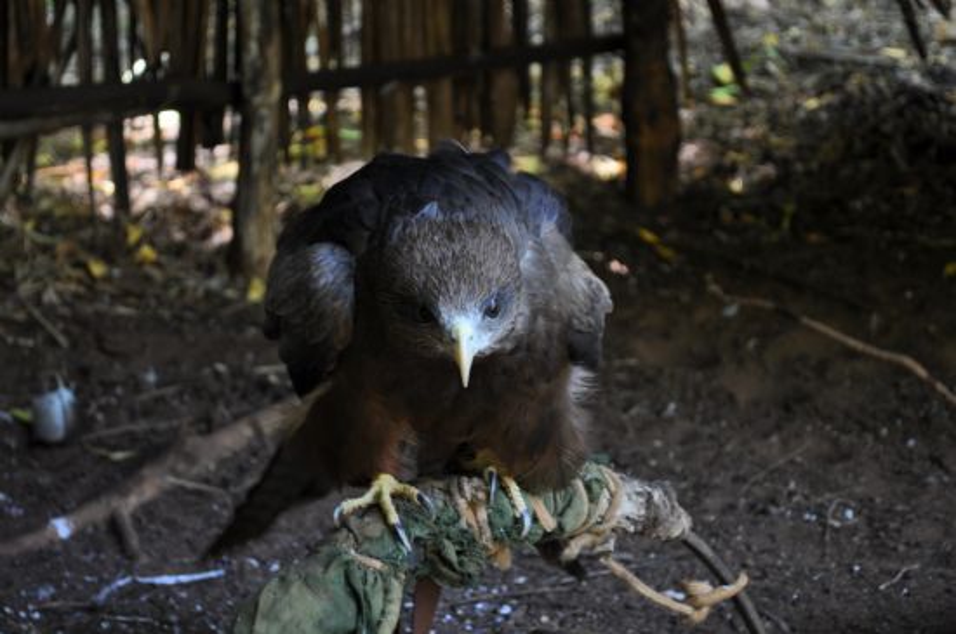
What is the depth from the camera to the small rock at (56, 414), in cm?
550.8
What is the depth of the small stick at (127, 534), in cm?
507.4
